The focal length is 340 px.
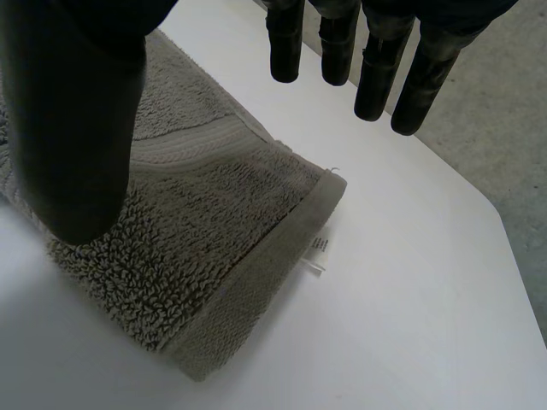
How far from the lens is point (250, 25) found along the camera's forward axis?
531mm

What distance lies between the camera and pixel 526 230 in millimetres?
624

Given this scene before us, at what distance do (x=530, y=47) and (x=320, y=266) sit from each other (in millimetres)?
558

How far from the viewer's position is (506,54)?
53.3cm

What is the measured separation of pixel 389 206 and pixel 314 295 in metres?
0.173

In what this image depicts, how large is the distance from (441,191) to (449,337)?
0.916 feet

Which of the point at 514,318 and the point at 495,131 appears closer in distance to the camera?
the point at 514,318

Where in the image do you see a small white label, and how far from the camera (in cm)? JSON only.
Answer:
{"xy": [320, 253], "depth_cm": 22.2}

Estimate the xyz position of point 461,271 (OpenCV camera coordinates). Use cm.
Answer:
(18.8, 6.8, 32.9)

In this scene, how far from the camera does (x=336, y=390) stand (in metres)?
0.160

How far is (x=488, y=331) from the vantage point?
283 mm

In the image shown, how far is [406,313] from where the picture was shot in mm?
231

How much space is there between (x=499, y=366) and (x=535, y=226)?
0.482 metres

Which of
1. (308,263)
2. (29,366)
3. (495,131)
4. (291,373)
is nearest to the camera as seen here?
(29,366)

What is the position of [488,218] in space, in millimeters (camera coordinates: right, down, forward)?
(346, 25, 529)

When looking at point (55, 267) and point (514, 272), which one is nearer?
point (55, 267)

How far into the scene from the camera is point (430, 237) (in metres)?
0.338

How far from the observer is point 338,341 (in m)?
0.181
